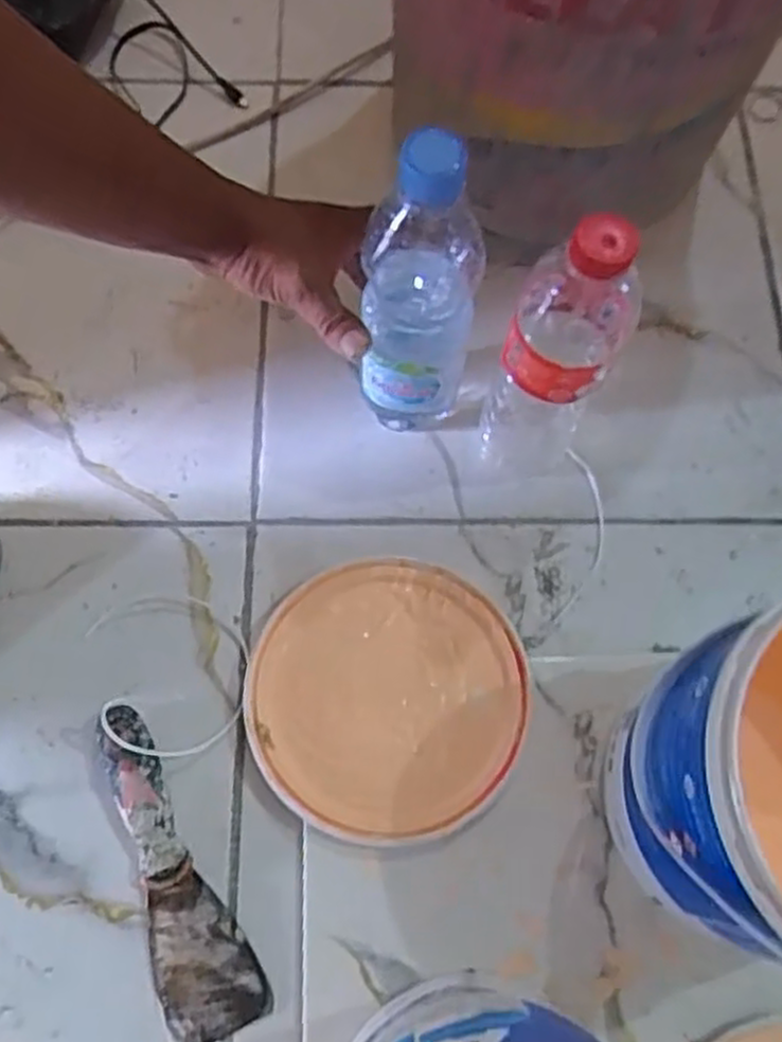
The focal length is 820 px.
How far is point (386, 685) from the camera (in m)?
0.52
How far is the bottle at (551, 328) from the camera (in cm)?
49.0
